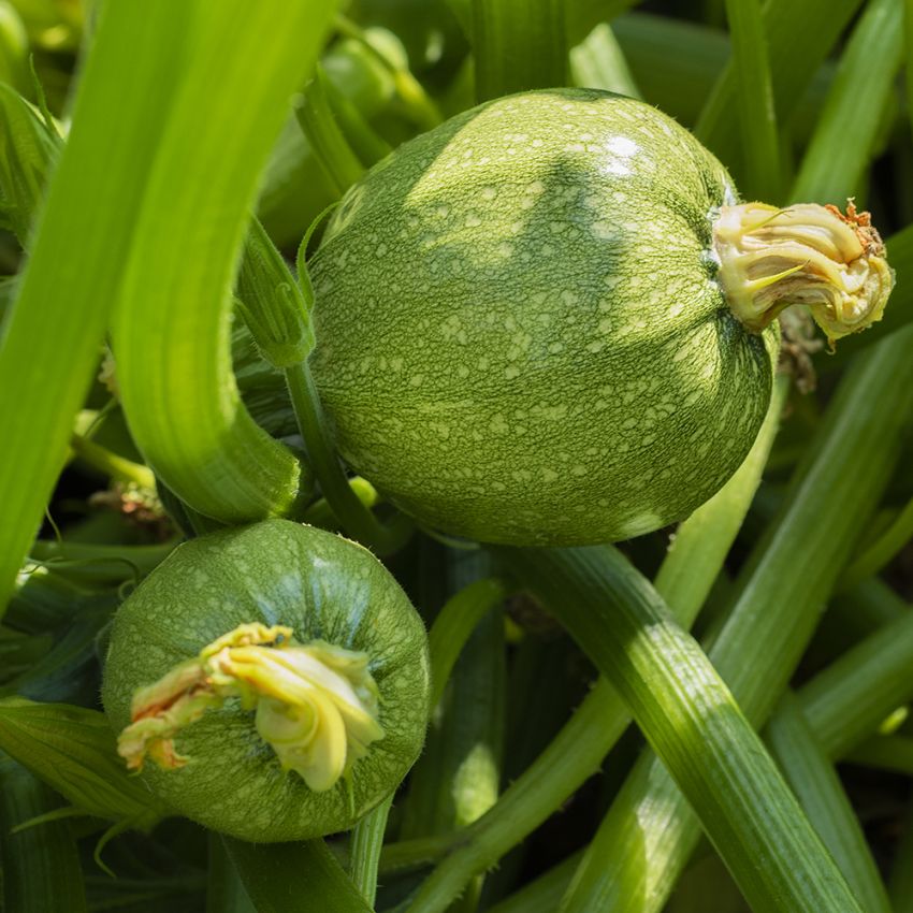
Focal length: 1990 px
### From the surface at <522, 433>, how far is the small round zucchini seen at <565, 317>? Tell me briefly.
~1.0 inches

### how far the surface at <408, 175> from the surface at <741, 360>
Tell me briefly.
~3.3 inches

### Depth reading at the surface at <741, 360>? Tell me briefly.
Looks like 17.2 inches.

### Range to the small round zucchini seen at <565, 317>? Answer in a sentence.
It's 16.5 inches away.

